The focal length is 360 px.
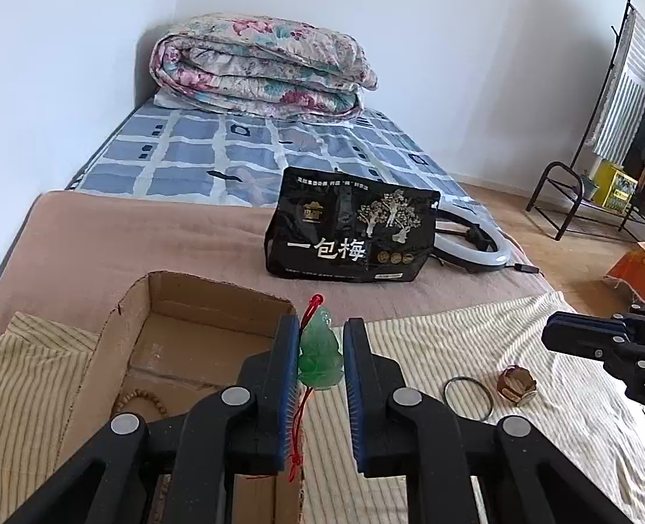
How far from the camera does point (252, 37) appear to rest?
90.3cm

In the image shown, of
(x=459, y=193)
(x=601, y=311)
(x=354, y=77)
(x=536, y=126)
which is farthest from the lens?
(x=536, y=126)

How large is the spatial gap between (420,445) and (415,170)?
106.9 centimetres

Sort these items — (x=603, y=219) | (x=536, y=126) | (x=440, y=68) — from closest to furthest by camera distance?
1. (x=440, y=68)
2. (x=536, y=126)
3. (x=603, y=219)

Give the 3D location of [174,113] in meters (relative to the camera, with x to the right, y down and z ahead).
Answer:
(-0.450, -0.444, 0.960)

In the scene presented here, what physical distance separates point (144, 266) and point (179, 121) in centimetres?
64.7

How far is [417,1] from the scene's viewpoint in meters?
1.310

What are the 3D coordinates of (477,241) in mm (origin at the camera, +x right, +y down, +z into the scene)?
(322, -39, 699)

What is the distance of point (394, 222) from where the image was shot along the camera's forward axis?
0.499 meters

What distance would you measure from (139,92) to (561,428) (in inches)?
53.18

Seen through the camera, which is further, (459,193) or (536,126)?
(536,126)

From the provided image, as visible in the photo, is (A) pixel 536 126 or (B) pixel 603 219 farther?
(B) pixel 603 219

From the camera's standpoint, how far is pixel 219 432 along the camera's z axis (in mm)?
68

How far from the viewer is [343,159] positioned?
95.4cm

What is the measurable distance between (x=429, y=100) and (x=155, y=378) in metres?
1.789

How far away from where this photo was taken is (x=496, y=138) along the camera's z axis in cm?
187.1

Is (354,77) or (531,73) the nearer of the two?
(354,77)

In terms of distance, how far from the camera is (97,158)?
26.09 inches

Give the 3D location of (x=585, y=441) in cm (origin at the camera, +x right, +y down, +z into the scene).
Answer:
(36.0, 25.7, 35.1)

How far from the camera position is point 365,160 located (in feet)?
3.256

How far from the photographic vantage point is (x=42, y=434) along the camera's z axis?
0.724ft

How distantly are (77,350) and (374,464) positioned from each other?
1.166 ft

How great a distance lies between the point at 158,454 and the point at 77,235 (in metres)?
0.489
